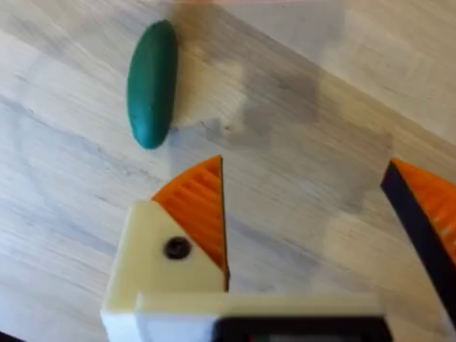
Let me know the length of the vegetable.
0.092 metres
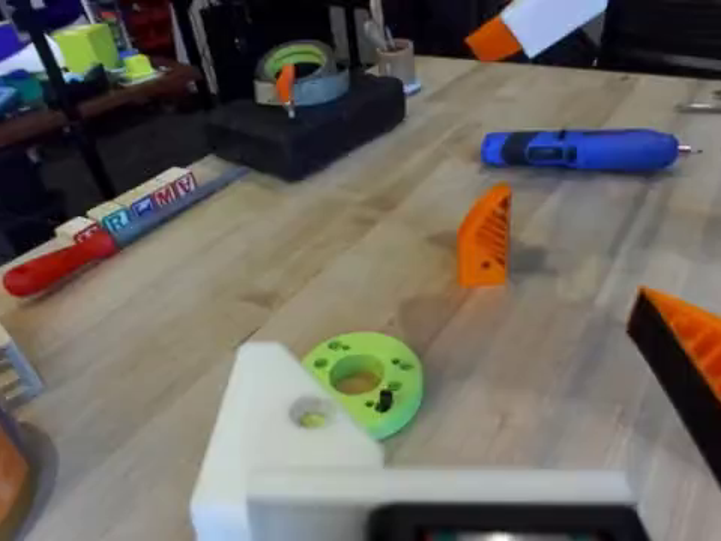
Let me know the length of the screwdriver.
0.239 metres
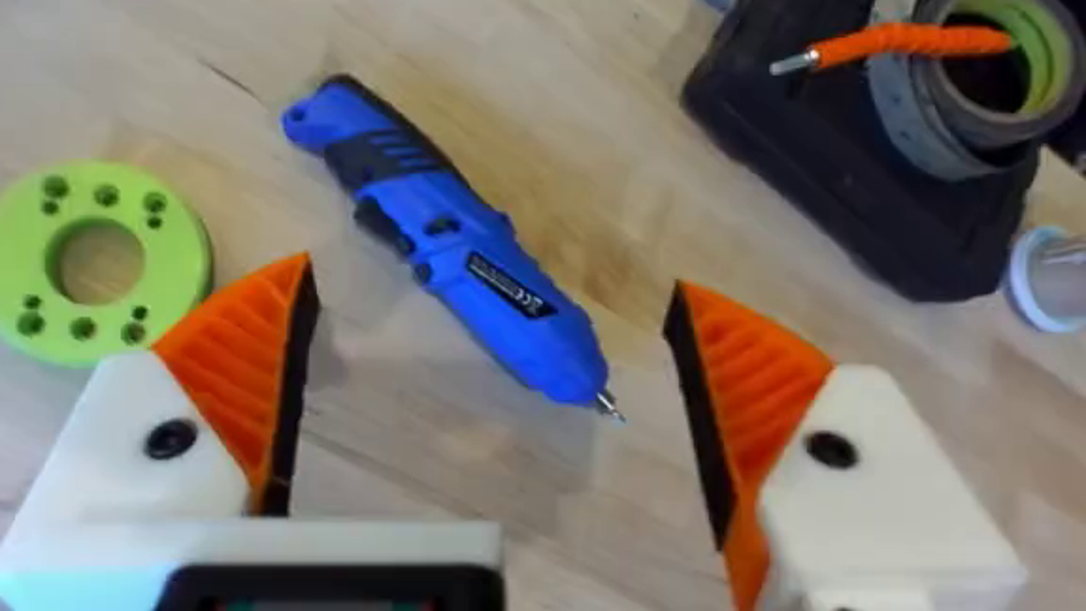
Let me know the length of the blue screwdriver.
0.220 metres
